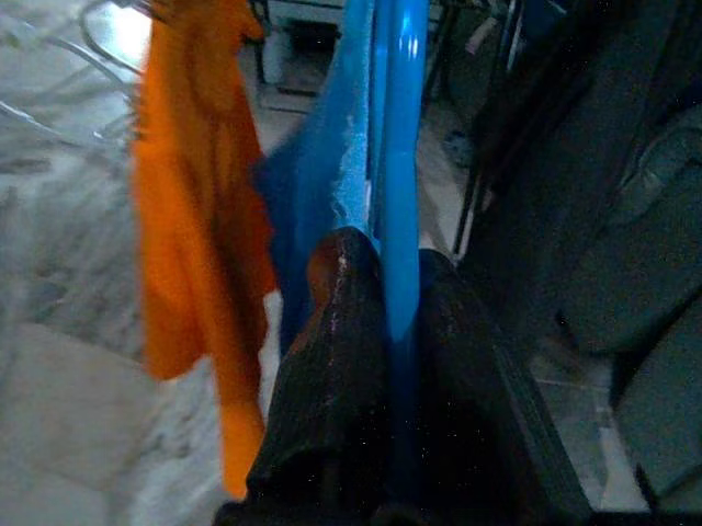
1. Which one is more distant from the lens: the spot at column 646, row 208 or the spot at column 489, row 350? Tell me briefly.
The spot at column 646, row 208 is more distant.
2. Estimate how far from the lens the spot at column 41, row 180 is. [mm] Tell me briefly.
1101mm, roughly.
3. what's the gap in depth from the spot at column 171, row 71 to the spot at column 649, row 478
[mm] Tell me briefly.
422mm behind.
4. Is the spot at column 149, row 126 nearer the camera than the spot at column 191, row 450 is?
Yes.
